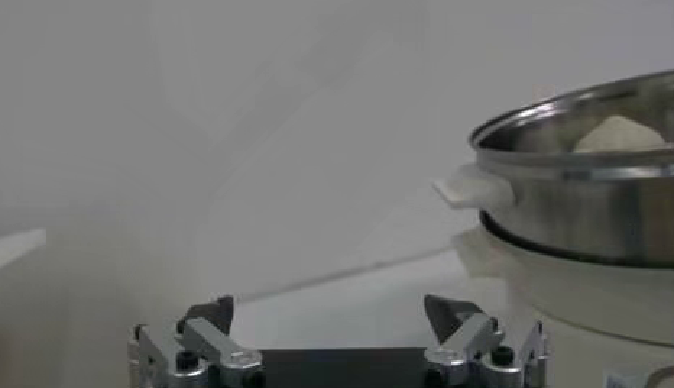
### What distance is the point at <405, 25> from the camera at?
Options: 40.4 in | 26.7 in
26.7 in

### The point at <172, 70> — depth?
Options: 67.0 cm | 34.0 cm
67.0 cm

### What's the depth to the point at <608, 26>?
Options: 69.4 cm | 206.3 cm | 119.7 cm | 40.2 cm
69.4 cm

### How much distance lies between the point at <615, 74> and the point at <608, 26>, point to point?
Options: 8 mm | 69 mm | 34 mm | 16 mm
69 mm

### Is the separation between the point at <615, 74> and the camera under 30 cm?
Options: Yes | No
No

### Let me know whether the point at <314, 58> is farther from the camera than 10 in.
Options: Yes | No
Yes

